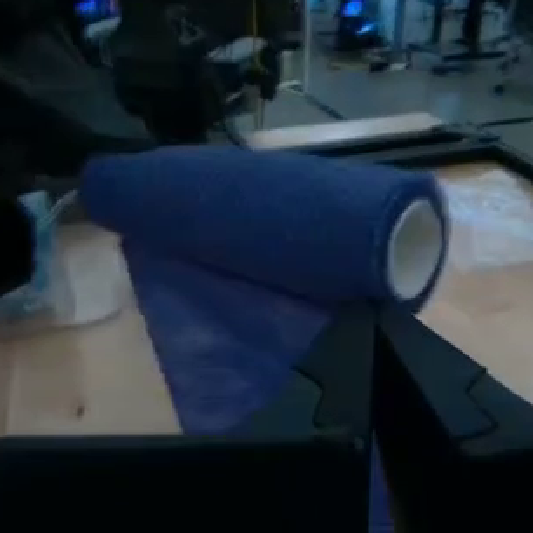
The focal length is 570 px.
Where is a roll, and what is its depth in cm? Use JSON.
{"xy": [319, 227], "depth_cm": 11.0}
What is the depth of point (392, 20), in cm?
468.9
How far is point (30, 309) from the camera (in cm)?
39.4
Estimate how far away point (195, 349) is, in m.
0.137
